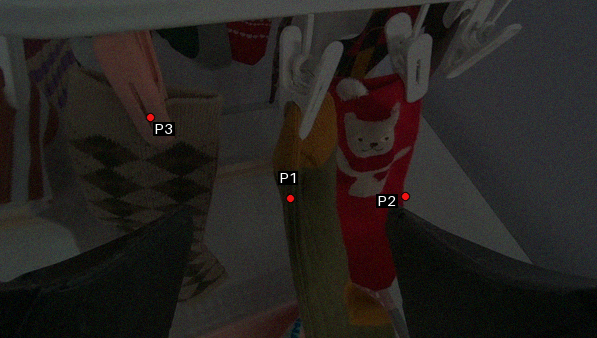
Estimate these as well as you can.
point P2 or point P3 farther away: point P2
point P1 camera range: 18 cm
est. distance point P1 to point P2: 56 cm
